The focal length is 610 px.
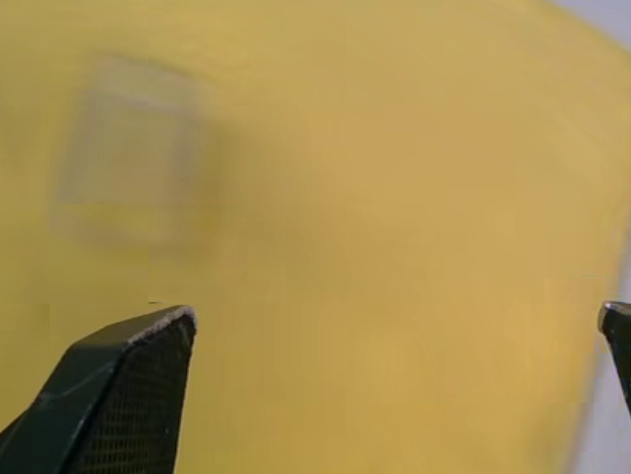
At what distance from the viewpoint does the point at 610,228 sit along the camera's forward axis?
28.5 centimetres

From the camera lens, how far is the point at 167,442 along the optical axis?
88 millimetres

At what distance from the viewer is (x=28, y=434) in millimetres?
62

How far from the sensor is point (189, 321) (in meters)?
0.103

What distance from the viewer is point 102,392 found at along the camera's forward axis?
67 millimetres

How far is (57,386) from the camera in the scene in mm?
69

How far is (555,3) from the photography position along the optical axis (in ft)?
1.327

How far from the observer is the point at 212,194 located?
0.728ft

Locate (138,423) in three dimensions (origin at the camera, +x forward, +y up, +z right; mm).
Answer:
(75, -23, -22)

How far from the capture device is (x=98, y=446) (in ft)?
0.210
